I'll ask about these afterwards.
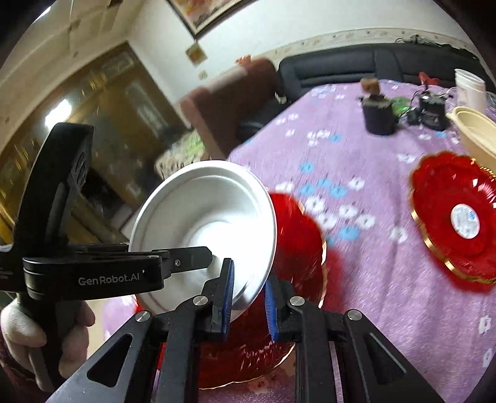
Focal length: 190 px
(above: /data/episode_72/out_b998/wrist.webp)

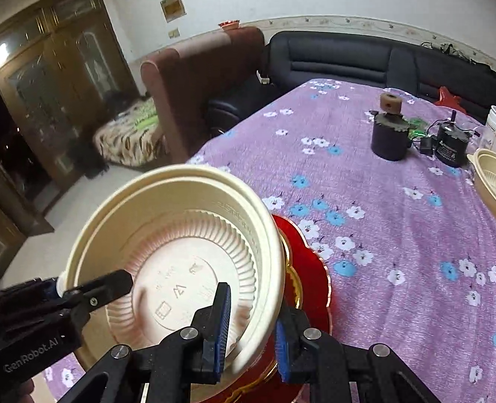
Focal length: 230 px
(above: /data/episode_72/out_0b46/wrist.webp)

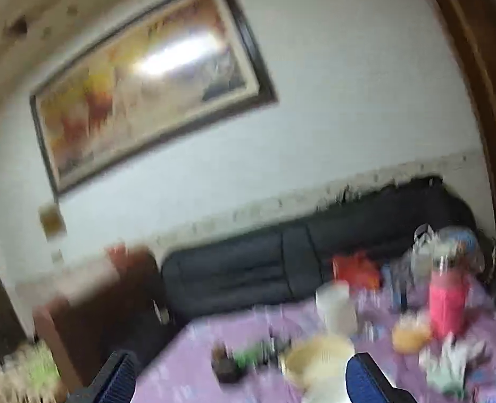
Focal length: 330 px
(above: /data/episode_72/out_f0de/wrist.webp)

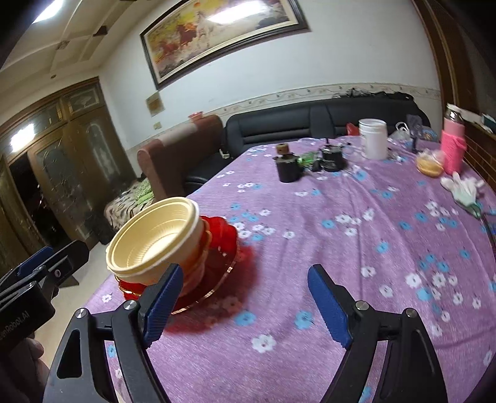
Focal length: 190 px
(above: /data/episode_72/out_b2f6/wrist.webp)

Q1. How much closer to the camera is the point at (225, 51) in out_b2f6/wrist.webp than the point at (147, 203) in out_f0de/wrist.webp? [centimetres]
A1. 87 cm.

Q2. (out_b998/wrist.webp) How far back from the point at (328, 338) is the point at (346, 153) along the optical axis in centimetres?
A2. 18 cm.

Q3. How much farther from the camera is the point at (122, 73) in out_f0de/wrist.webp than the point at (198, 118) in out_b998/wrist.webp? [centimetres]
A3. 101 cm.

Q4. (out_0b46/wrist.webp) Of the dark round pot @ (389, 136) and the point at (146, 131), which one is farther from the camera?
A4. The point at (146, 131).

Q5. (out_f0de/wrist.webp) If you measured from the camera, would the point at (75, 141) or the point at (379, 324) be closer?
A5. The point at (379, 324).

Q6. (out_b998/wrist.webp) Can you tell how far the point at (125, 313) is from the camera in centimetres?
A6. 22 cm.

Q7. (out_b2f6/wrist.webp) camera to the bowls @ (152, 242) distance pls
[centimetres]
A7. 29 cm.

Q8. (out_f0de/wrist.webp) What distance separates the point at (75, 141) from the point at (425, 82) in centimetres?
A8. 252 cm.

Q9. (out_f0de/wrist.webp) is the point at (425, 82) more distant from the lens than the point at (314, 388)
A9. Yep.

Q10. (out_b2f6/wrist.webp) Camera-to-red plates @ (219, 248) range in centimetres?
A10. 26 cm.

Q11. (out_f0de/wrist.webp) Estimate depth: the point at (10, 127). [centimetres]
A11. 255 cm.

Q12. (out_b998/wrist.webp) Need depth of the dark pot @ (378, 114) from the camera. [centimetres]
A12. 21 cm.

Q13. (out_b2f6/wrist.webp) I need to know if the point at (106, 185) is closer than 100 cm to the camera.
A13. Nope.

